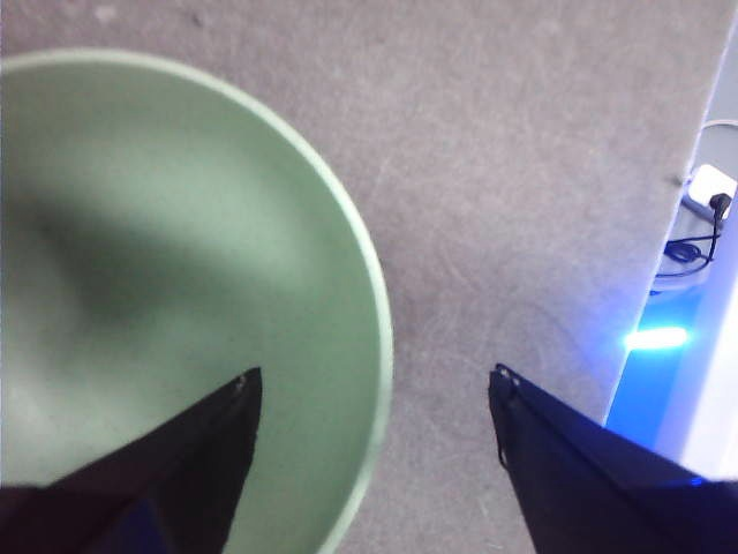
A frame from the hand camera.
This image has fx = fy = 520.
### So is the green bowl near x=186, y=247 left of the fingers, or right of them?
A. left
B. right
A

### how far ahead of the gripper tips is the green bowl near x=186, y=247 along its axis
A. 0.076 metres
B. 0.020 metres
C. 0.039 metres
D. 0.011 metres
A

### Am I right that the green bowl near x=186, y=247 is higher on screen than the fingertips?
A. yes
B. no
A

